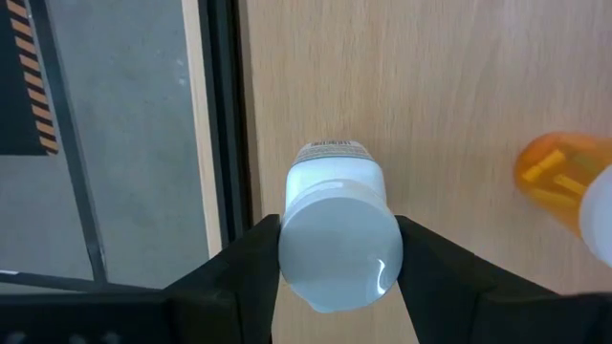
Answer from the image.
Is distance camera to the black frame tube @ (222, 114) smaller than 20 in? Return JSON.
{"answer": true}
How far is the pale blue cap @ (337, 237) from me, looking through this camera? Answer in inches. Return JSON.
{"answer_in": 3.5}
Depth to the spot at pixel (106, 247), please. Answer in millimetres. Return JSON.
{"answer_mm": 1267}
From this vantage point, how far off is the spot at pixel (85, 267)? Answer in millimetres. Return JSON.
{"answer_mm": 1316}
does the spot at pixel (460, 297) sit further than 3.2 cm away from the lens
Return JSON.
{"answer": true}
